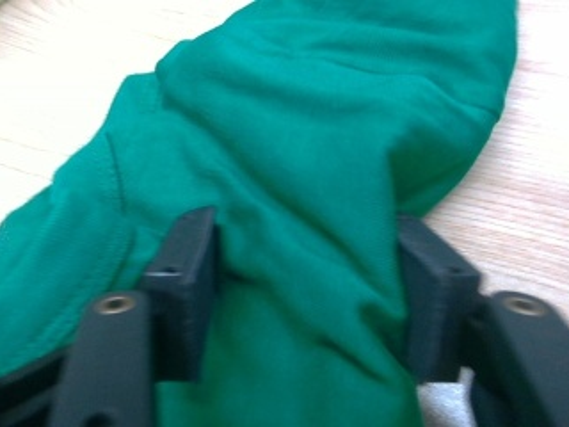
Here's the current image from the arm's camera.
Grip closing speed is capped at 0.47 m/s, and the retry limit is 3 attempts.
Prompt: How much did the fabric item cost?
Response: Can't tell from the photo

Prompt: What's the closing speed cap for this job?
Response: The closing speed is capped at 0.47 m/s.

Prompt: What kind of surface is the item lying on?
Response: A light wood-grain surface

Prompt: Does the camera see point (x=148, y=137) at a greater distance than point (x=452, y=255)?
Response: yes

Prompt: I'm trying to tell which is farther from the camera, point (x=38, y=290) or point (x=486, y=257).
Response: point (x=486, y=257)

Prompt: The green cloth seen at (x=312, y=161) — depth? No need to be exact.
Response: 10 centimetres

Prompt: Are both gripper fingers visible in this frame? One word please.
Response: Yes

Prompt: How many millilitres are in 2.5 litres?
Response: 2500 millilitres

